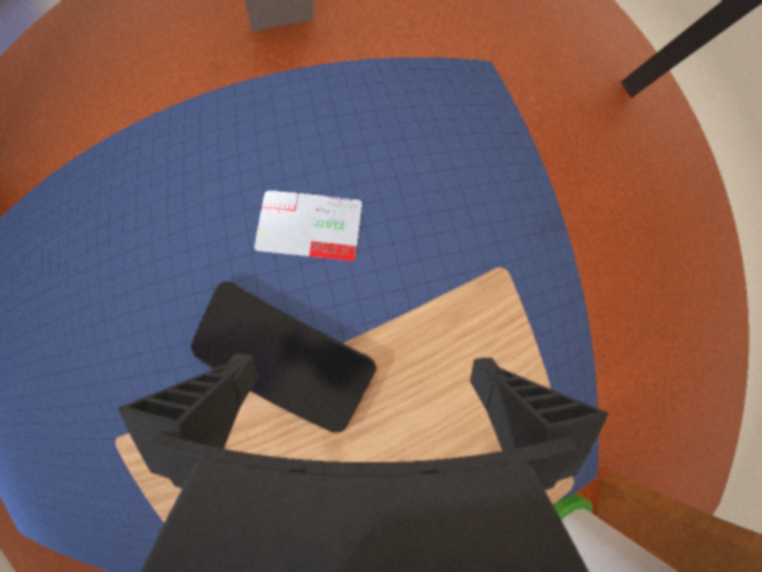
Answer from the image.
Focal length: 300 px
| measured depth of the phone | 22 centimeters |
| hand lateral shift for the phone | 6 centimeters left |
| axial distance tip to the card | 13 centimeters |
